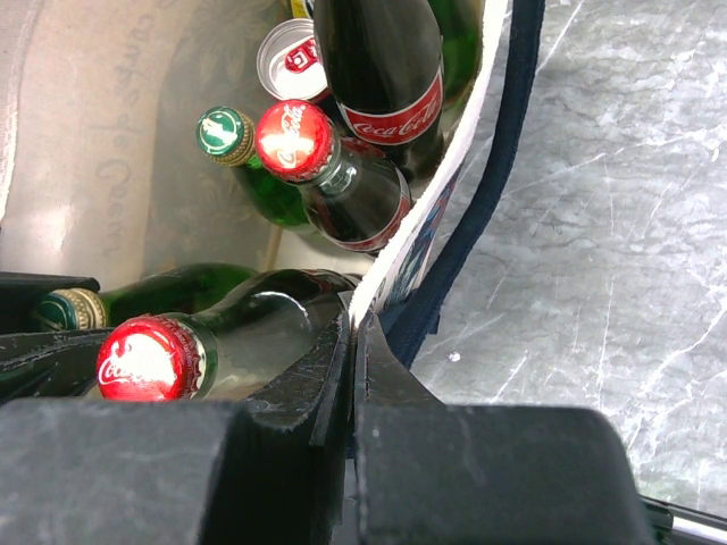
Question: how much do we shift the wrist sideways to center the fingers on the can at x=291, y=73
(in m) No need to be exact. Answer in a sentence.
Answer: The sideways correction needed to align the end effector with the can at x=291, y=73 is 0.05 meters to the left.

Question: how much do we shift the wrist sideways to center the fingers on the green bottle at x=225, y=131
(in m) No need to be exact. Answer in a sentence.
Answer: The sideways correction needed to align the end effector with the green bottle at x=225, y=131 is 0.07 meters to the left.

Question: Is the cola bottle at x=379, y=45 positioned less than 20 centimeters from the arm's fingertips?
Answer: yes

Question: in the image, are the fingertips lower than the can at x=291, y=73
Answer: Yes.

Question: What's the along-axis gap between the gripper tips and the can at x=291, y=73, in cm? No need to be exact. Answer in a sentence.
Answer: Along where the gripper points, the separation between its tips and the can at x=291, y=73 is 18 centimeters.

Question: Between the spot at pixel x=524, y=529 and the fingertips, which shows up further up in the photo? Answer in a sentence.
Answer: The fingertips are further up in the photo.

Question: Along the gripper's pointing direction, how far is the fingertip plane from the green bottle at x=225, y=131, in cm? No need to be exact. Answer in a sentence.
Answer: The fingertips would come level with the green bottle at x=225, y=131 after a forward move of 11 centimeters.

